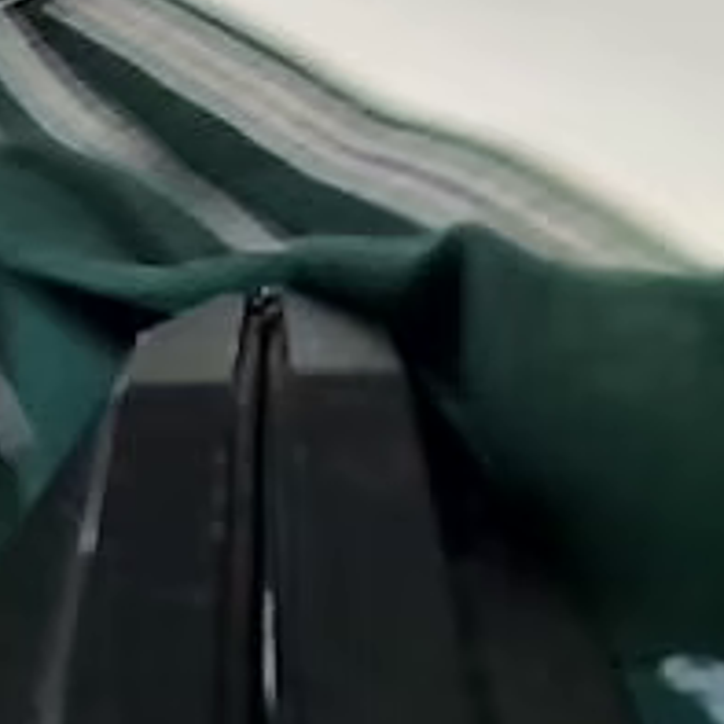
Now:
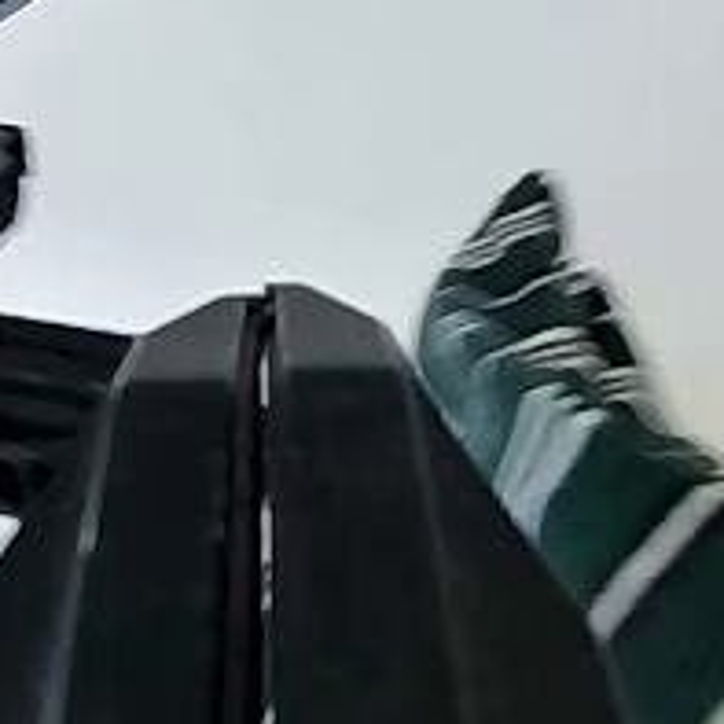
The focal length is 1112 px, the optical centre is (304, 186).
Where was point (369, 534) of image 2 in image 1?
on the gripper
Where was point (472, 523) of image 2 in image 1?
on the gripper
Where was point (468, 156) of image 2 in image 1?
out of view
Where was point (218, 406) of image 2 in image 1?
on the gripper
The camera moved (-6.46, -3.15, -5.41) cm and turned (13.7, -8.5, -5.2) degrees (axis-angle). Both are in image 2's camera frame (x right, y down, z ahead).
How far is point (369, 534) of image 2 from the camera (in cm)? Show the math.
Same point in image 1: it moves with the camera, so can't triangulate
Depth ≈ 6.5 cm
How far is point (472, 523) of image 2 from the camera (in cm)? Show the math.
Same point in image 1: it moves with the camera, so can't triangulate
Depth ≈ 6.6 cm
